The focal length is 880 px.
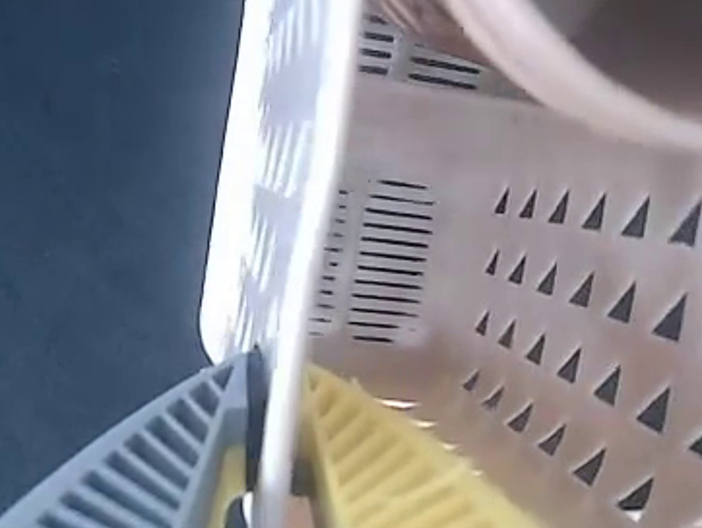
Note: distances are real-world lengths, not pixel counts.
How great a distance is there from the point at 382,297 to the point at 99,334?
10.8cm

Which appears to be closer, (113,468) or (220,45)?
(113,468)

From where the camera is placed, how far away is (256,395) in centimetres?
12.7

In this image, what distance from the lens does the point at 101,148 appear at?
1.021ft

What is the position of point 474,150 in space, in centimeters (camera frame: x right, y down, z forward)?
(3.7, -3.4, 26.4)

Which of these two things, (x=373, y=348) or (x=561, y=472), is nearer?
(x=561, y=472)

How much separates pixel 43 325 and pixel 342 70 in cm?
24.3

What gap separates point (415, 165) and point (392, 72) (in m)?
0.029

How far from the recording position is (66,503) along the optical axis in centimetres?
9.8

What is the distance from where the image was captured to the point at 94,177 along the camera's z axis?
0.313 m

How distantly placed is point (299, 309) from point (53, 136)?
0.230 metres

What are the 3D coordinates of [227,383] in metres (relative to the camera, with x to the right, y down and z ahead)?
(-0.017, 0.017, 0.125)

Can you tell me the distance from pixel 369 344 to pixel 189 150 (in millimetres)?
92

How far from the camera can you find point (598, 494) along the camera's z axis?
192 millimetres

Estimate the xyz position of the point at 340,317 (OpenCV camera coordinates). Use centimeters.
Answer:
(-0.3, 1.6, 27.2)

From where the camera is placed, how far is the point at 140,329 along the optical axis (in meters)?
0.309

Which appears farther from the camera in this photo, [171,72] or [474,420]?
[171,72]

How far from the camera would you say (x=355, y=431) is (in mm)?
114

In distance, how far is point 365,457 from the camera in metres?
0.109

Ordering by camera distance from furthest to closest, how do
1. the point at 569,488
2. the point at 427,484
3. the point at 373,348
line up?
the point at 373,348
the point at 569,488
the point at 427,484

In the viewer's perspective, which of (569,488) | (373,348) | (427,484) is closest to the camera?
(427,484)

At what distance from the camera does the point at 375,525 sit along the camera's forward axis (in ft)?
0.320

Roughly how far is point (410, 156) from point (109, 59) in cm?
11.8
